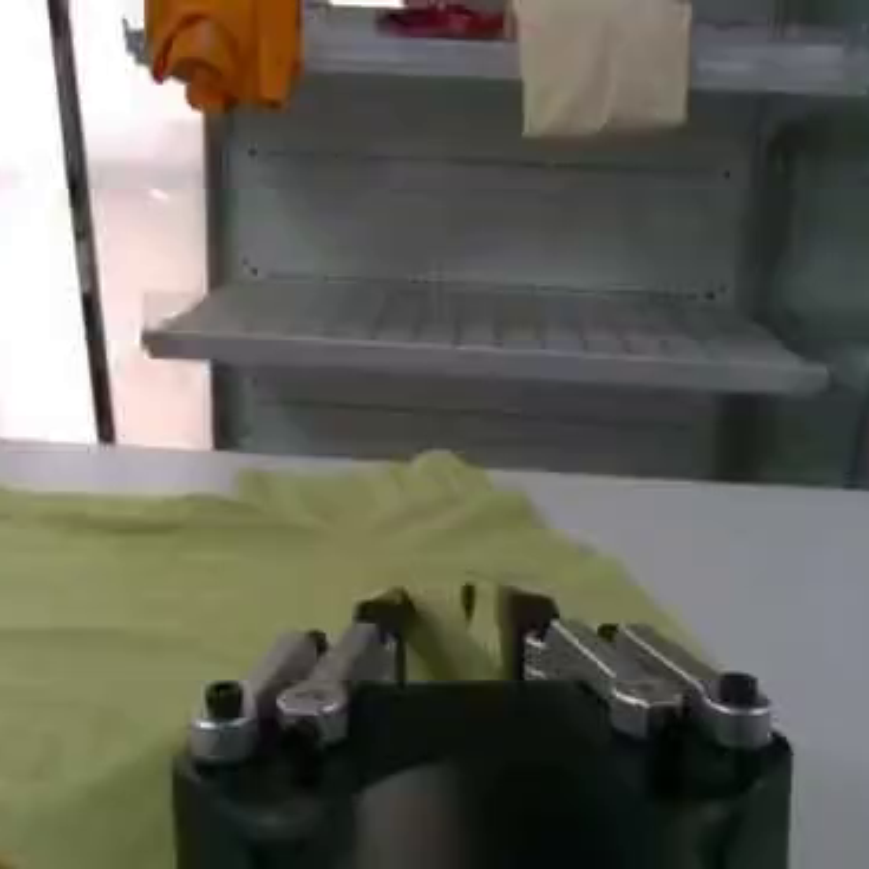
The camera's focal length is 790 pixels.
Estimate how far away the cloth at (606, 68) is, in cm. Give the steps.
Actual size ≈ 19.4 cm
Edge pixels: (520, 68), (688, 68)
Size in pixels = 688 - 520 = 168 px
Depth = focal length · actual size / size in pixels = 790 · 19.4 / 168 = 91.2 cm
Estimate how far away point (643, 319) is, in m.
1.195
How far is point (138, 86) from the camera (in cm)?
149.3
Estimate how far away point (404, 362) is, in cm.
103.9
